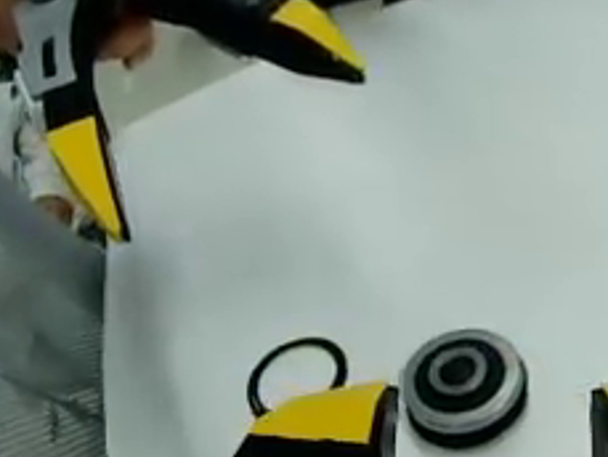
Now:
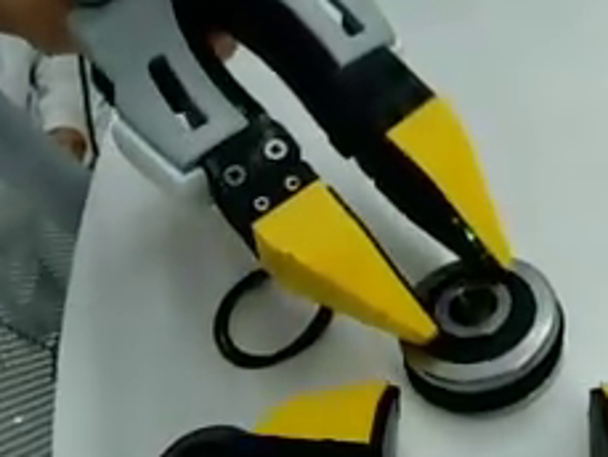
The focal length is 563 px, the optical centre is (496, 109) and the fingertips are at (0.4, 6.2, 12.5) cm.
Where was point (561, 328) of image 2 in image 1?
[525, 383]
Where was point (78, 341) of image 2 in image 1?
[117, 407]
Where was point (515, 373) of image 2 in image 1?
[492, 416]
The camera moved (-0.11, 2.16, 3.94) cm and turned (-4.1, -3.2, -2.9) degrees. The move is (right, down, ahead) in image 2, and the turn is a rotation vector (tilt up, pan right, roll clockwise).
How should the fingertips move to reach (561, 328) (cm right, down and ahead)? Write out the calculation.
In image 1: (525, 383)
Lens distortion: too large to triangulate
Depth by eye ≈ 13.4 cm
Right of the camera ≈ 1.6 cm
Down from the camera ≈ 5.5 cm
Offset = (right, down, depth) − fingertips = (1.6, 5.5, 13.4) − (0.4, 6.2, 12.5) = (1.2, -0.7, 0.9) cm
Is that point where the fingertips would close? maybe
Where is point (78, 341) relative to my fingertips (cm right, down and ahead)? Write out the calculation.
In image 1: (117, 407)
Lens distortion: large, but it has little effect on this depth
Without the rotation = (117, 407) rotated by (4.1, 3.2, 2.9) degrees = (160, 331)
Disparity in x = 160 − 78 = 82 px
Pixels from centre = 160 − 496 = -336 px
Depth = (focal length × move right − pixels from centre × move ahead) ÷ disparity = (563 × (-0.11) − (-336) × 3.94) ÷ 82 = (-61.93 − (-1323.84)) ÷ 82 = 1261.91 ÷ 82 = 15.4 cm
Right of the camera ≈ -15.6 cm
Down from the camera ≈ 8.7 cm
Offset = (right, down, depth) − fingertips = (-15.6, 8.7, 15.4) − (0.4, 6.2, 12.5) = (-16.0, 2.5, 2.9) cm
Is that point where the fingertips would close? no
